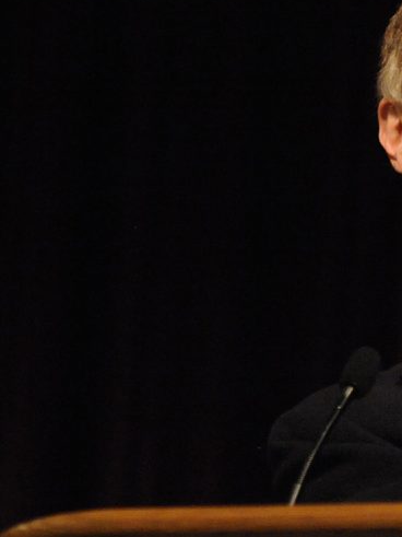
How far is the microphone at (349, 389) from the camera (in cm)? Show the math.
Edges: (379, 353), (286, 503)
Actual size across the view ≈ 12.3 cm
Apparent size = sqrt((379 - 286)^2 + (503 - 353)^2) = 176 px
Focal length ≈ 7880 px
Distance = focal length * actual size / apparent size = 7880 * 12.3 / 176 = 550.7 cm
